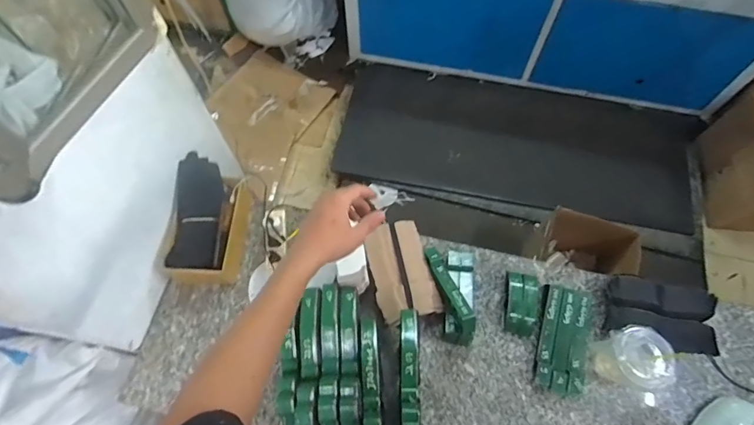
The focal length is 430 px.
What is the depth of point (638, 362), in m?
0.861
